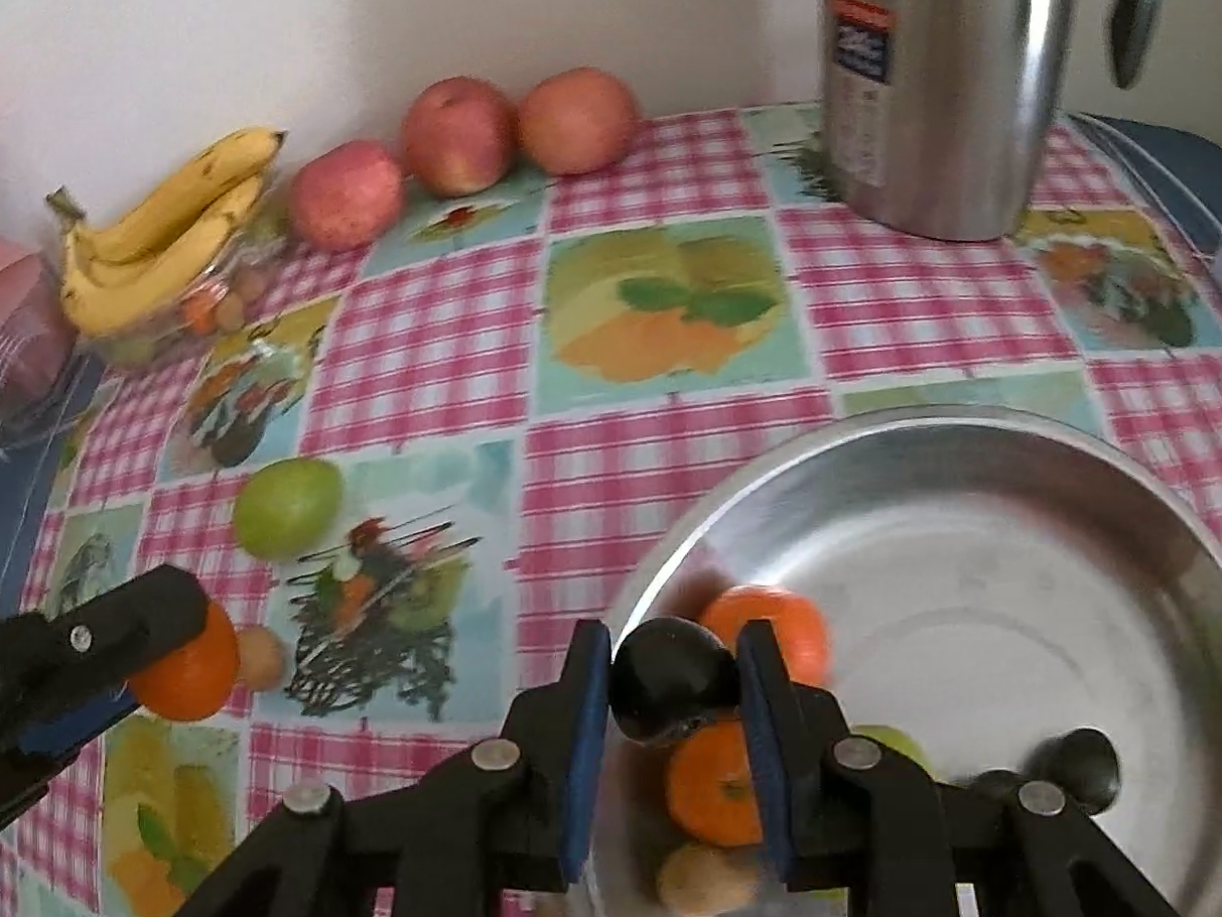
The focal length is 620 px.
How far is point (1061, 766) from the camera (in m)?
0.144
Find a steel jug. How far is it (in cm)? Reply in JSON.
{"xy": [948, 18], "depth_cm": 18.8}
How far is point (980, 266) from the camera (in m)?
0.269
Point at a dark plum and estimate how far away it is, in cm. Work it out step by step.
Pixel: (669, 679)
Edges: (643, 623), (693, 729)
Size in the image = sqrt((693 - 643)^2 + (729 - 623)^2) = 117 px
Physical size ≈ 2.4 cm
Depth = focal length * physical size / size in the image = 620 * 2.4 / 117 = 12.7 cm
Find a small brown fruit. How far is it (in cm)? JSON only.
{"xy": [702, 880], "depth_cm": 14.2}
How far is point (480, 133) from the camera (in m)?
0.323
